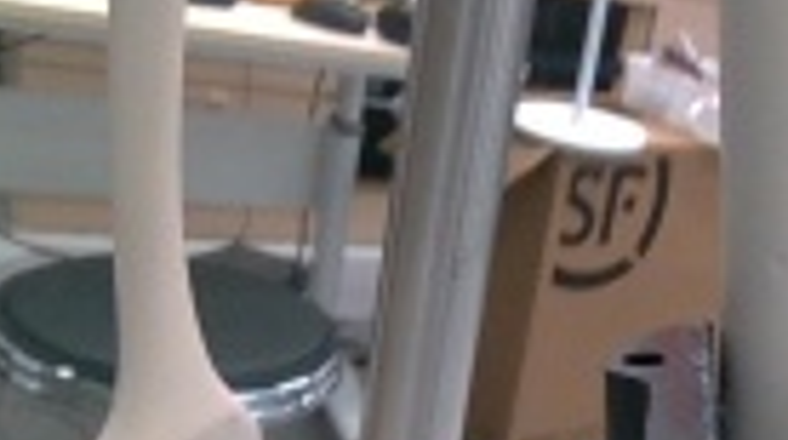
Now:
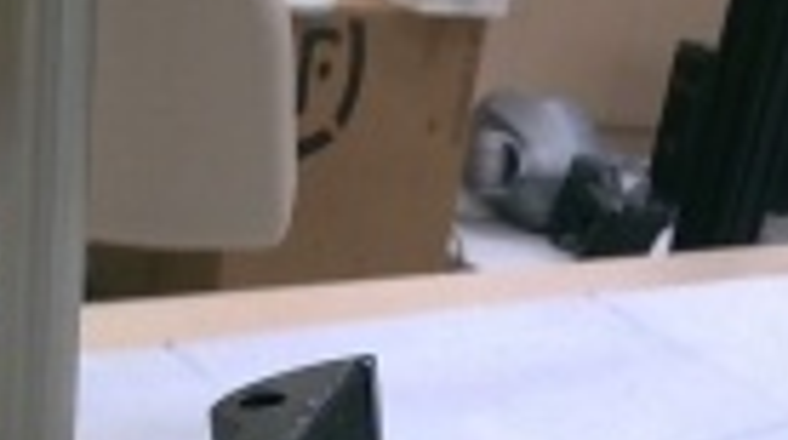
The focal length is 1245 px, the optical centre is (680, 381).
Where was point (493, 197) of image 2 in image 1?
hidden
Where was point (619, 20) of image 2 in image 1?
out of view
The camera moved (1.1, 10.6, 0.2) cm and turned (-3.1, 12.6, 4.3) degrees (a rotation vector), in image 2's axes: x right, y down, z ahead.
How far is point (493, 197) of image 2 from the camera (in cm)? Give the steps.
Match in image 1: hidden, so can't triangulate
Estimated depth ~ 255.5 cm
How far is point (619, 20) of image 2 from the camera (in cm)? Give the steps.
Match in image 1: out of view, so can't triangulate
Estimated depth ~ 332.8 cm
